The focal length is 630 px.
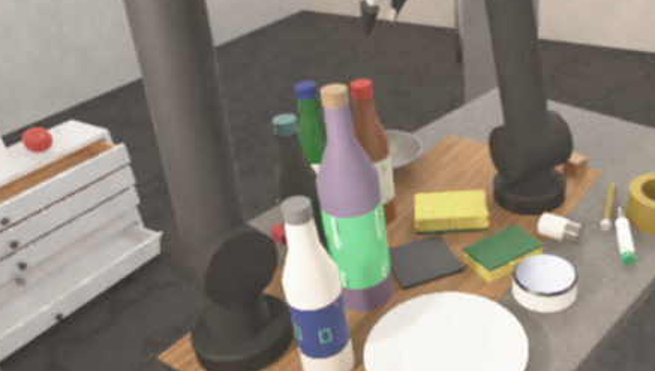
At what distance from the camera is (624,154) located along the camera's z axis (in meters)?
1.084

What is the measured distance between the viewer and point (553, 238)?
0.909 meters

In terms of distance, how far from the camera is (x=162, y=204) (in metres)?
2.615

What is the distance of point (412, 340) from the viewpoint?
2.544 feet

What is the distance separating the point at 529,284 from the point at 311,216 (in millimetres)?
315

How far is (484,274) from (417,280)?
0.308ft

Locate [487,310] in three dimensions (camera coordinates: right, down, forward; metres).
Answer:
(0.202, 0.159, 0.775)

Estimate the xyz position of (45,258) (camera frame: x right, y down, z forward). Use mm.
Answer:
(-817, 218, 2063)

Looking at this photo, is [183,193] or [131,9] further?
[183,193]

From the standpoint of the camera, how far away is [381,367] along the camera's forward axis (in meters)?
0.733

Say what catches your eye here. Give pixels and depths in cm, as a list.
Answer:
- plate (445, 353): 74.6 cm
- marker (625, 240): 84.9 cm
- can (544, 283): 77.7 cm
- sponge (451, 213): 95.1 cm

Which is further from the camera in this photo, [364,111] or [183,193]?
[364,111]

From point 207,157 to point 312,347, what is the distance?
9.40 inches

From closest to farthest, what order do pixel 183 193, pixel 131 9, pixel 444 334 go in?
1. pixel 131 9
2. pixel 183 193
3. pixel 444 334

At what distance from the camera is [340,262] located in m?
0.809

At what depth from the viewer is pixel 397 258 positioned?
3.015 ft

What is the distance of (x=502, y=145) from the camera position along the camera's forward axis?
949mm

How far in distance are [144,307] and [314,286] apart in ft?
4.995
